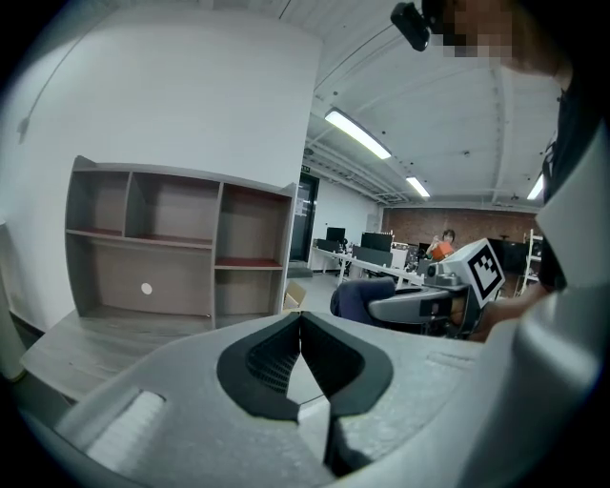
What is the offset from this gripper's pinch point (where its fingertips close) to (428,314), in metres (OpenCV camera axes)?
(0.135, 0.030, 0.013)

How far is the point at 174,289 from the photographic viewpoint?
1.508 feet

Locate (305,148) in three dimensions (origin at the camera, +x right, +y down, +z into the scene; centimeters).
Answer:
(4.4, -173.3, 239.3)

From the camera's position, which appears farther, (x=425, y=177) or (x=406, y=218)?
(x=406, y=218)

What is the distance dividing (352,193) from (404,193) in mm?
1705

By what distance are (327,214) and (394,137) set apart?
104.19 inches

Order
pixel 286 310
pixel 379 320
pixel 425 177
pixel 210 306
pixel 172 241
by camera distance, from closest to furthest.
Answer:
pixel 379 320 < pixel 172 241 < pixel 210 306 < pixel 286 310 < pixel 425 177

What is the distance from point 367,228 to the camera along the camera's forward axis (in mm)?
5083

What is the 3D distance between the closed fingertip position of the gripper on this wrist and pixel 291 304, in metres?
1.727

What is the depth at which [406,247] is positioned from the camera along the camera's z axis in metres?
2.058

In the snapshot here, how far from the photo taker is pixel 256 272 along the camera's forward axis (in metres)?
0.634

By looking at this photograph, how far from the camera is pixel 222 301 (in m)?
0.568

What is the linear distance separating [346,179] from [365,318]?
442.3 centimetres

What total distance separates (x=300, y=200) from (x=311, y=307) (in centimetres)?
264.7

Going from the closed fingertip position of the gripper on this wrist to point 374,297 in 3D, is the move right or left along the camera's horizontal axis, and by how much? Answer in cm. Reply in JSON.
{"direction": "right", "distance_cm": 8.1}

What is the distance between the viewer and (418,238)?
13.790 feet

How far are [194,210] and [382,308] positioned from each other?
63.8cm

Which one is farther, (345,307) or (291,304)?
(291,304)

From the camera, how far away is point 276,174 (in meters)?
0.627

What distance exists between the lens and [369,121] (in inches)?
66.39

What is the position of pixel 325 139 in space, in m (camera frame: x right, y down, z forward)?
(0.416, -1.899, 2.333)

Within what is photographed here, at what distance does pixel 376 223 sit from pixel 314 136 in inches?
164.53

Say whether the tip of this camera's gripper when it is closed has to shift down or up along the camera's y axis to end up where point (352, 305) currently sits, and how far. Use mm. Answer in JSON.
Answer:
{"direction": "down", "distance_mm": 25}

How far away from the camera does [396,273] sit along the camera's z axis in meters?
1.870

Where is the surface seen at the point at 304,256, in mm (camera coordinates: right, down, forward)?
(40, 435, 4056)

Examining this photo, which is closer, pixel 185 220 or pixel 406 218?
pixel 185 220

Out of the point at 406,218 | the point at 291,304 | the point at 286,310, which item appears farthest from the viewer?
the point at 406,218
